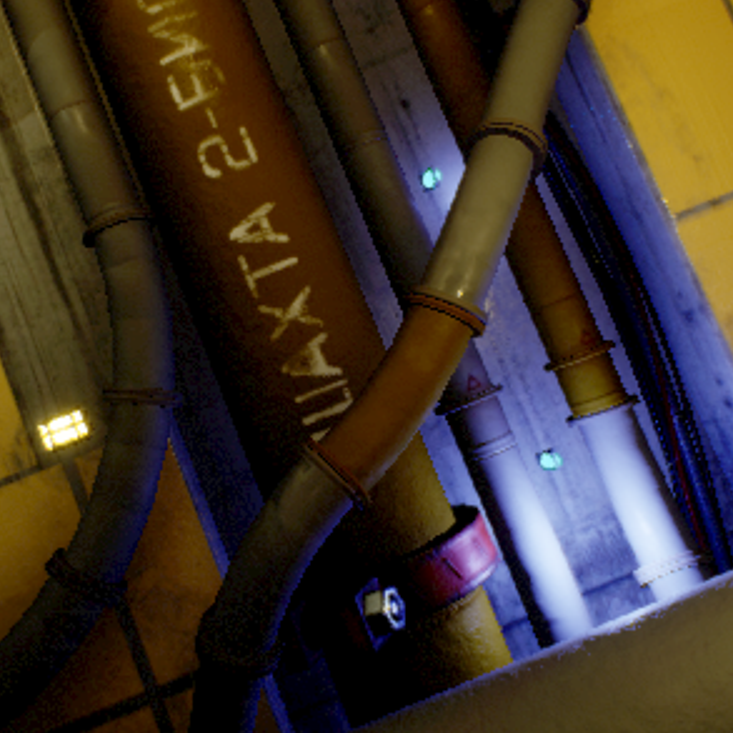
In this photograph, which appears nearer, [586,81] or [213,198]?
[213,198]

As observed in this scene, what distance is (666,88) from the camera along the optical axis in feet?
12.4

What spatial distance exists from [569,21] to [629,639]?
238cm

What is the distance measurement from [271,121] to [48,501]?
6.18 feet

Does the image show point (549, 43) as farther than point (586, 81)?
No

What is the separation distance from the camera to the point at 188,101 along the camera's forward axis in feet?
10.6

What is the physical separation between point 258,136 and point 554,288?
1.47m

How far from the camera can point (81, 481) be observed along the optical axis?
3.34m

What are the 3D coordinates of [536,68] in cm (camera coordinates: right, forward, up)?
(67, 327, 120)

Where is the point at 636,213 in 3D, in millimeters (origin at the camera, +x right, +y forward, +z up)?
(1257, 3938, 734)

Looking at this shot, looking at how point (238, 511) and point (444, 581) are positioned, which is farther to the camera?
point (238, 511)

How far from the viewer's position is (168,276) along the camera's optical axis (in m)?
3.88

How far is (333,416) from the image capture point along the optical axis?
3.22 m

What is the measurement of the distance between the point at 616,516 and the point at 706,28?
2.32 meters

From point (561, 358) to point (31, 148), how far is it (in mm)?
2558

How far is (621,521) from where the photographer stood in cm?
370

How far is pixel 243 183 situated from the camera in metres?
3.24

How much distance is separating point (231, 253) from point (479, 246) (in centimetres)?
100

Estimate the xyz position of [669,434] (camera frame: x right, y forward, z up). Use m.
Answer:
(1.43, 4.05, -0.31)

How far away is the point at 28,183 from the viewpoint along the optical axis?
11.1 ft

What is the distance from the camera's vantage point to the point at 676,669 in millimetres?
2427
